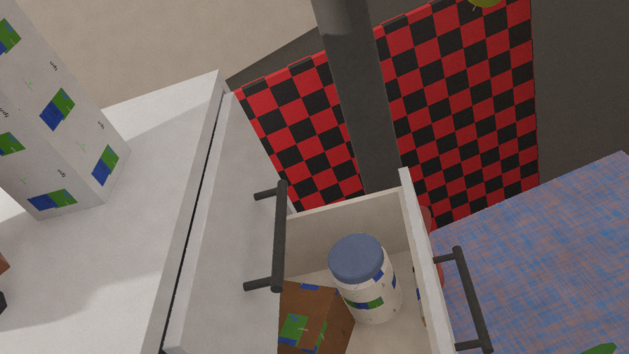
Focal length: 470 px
Does the gap between the lens and the jar near (365,278) exceed 400 mm? Yes or no? yes
Does the gap between the lens and the box near (313,320) exceed 1000 mm? Yes or no? no
Does the gap between the lens and point (425,55) exceed 640 mm? Yes or no? yes
Does the gap between the lens and point (599,317) exceed 300 mm? Yes or no? yes
